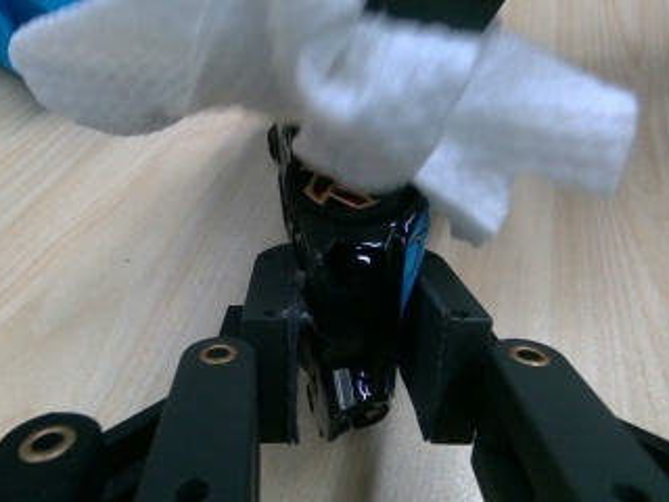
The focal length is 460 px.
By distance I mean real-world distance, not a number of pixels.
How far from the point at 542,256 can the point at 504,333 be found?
3.6 cm

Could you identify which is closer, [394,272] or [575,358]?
[394,272]

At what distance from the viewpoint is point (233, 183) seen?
173 mm

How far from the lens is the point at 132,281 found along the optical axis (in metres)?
0.143

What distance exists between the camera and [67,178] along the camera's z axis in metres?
0.171

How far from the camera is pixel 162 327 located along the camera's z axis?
0.438ft

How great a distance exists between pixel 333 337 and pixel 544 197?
126 mm

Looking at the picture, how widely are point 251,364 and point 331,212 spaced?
0.031 meters

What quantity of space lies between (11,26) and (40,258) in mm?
93

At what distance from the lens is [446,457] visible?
115 millimetres

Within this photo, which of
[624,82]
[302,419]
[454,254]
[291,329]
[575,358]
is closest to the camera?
[291,329]

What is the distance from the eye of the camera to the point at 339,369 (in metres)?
0.085

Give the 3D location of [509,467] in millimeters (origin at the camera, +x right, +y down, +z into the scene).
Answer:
(25, 32, 68)

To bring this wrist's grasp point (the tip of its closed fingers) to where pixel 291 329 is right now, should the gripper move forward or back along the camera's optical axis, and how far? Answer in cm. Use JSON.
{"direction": "back", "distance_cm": 3.9}

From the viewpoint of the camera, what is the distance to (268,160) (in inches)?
7.17

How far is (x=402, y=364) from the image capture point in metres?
0.092

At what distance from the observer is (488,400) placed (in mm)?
73

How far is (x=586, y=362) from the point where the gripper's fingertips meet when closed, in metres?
0.076

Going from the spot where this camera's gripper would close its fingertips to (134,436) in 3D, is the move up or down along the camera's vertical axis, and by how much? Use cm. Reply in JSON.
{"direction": "down", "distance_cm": 1.9}

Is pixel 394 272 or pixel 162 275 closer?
pixel 394 272

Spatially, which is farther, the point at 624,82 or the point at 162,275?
the point at 624,82

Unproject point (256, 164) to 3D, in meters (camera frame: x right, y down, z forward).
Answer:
(-0.032, -0.035, 0.180)

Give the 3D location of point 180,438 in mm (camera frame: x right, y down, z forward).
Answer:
(-18, 22, 52)

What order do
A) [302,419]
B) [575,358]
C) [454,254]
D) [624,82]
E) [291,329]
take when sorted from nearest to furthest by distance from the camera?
[291,329] < [302,419] < [575,358] < [454,254] < [624,82]

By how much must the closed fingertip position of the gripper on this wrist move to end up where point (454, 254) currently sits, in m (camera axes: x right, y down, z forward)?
(0.038, -0.006, 0.043)

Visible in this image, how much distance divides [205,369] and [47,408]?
0.083 meters

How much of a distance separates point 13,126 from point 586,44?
0.945 ft
